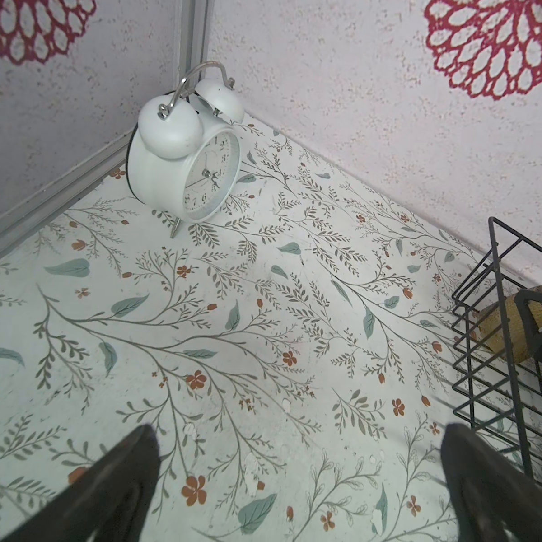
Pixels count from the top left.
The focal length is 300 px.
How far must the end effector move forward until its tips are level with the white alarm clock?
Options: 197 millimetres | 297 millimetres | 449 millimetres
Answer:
197 millimetres
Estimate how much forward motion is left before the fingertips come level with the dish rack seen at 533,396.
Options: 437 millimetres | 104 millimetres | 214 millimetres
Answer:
214 millimetres
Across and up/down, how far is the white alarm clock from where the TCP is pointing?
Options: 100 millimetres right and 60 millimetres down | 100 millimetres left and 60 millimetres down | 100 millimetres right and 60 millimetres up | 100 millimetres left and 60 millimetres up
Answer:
100 millimetres left and 60 millimetres up
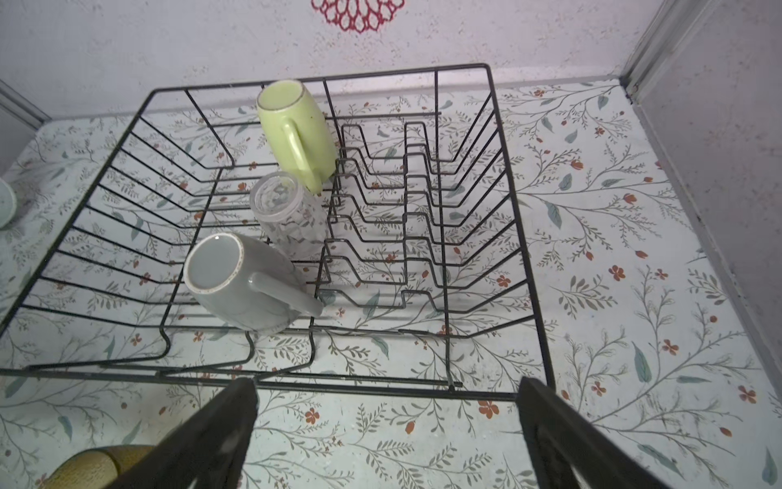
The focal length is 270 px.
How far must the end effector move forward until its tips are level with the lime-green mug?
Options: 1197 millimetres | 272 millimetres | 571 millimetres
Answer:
272 millimetres
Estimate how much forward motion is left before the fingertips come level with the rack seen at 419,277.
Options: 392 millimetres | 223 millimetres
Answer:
223 millimetres
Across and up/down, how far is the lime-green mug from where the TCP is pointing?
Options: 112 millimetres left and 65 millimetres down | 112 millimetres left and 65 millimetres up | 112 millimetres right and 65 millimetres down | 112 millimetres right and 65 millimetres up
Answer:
112 millimetres left and 65 millimetres up
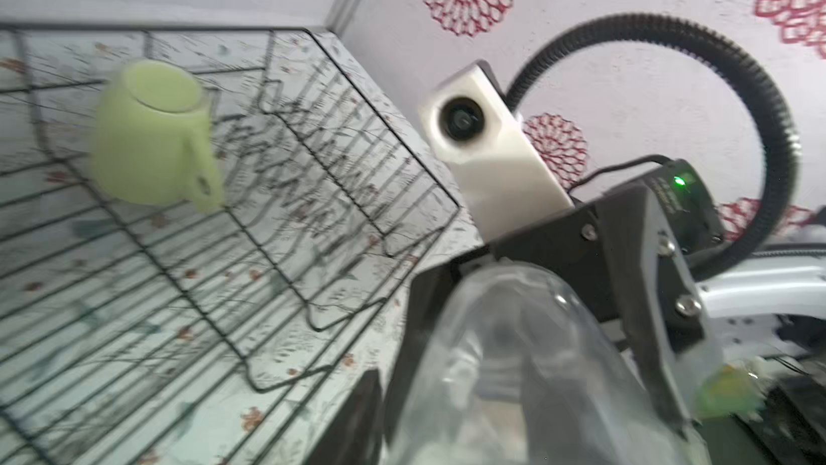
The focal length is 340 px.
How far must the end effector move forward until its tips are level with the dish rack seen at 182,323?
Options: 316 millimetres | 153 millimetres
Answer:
153 millimetres
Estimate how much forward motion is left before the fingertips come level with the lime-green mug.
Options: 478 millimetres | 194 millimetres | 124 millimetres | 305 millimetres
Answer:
194 millimetres
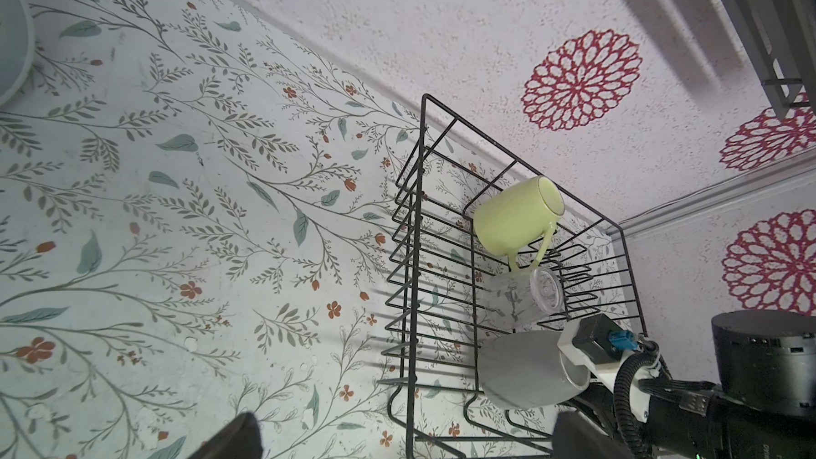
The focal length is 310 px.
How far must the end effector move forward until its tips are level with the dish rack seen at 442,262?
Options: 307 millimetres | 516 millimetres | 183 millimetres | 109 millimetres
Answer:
307 millimetres
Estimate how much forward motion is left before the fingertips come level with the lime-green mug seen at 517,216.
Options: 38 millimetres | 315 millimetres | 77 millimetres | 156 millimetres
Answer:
315 millimetres
